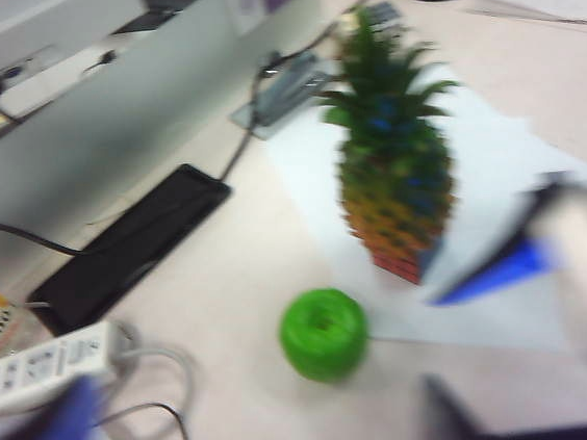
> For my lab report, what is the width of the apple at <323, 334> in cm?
about 7.7 centimeters
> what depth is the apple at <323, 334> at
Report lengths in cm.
about 39.7 centimeters
